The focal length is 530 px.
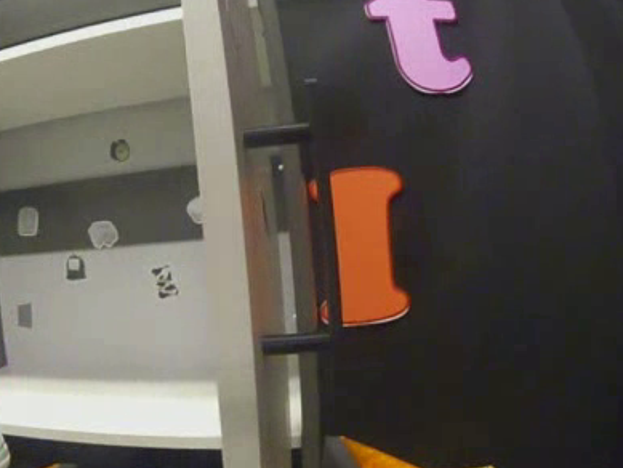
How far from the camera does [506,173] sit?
38.26 inches

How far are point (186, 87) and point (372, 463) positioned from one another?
67.9 cm

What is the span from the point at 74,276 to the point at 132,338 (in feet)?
0.497

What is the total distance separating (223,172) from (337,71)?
0.861 meters

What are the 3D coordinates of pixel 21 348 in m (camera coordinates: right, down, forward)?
(-0.491, 0.230, 0.756)

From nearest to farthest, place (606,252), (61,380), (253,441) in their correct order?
1. (253,441)
2. (61,380)
3. (606,252)

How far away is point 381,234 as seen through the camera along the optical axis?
982 millimetres

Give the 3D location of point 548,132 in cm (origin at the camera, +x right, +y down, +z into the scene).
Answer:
(50.3, -23.1, 96.2)

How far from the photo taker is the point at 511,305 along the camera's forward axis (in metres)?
0.970

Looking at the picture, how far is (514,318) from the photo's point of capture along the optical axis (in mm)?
970

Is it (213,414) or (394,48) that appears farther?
(394,48)

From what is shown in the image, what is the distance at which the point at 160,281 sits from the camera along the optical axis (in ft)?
2.511

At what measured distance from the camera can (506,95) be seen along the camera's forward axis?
97.2 centimetres

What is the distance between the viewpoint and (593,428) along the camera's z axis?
0.928 metres

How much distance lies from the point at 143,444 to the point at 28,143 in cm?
60.0

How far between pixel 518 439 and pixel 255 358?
1007 mm

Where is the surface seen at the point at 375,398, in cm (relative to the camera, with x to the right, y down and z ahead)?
(14.4, 37.1, 98.7)

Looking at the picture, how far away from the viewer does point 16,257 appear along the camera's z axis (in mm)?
752

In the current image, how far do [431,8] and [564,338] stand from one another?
81.1cm

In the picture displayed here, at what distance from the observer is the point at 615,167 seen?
93.4 cm

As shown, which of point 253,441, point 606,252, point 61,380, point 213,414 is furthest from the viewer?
point 606,252

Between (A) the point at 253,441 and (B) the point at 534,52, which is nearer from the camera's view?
(A) the point at 253,441
